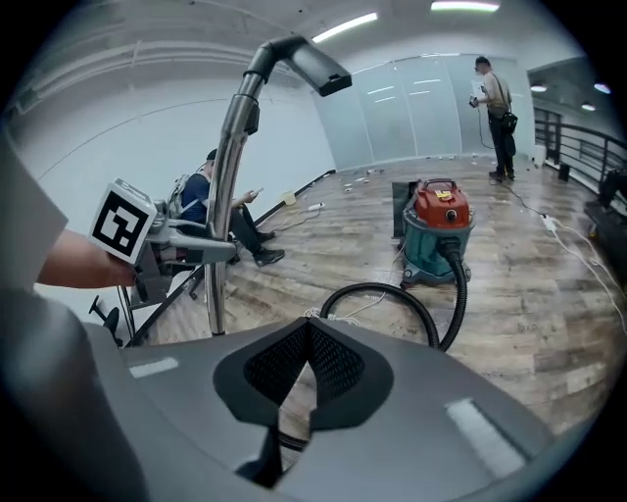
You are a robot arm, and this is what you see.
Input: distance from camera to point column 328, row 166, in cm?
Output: 390.5
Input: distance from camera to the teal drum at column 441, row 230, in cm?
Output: 44.4
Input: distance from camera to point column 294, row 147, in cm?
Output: 287.0
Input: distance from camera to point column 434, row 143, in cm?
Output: 237.5
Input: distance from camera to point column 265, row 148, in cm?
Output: 235.4
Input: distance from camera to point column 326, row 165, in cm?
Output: 382.9
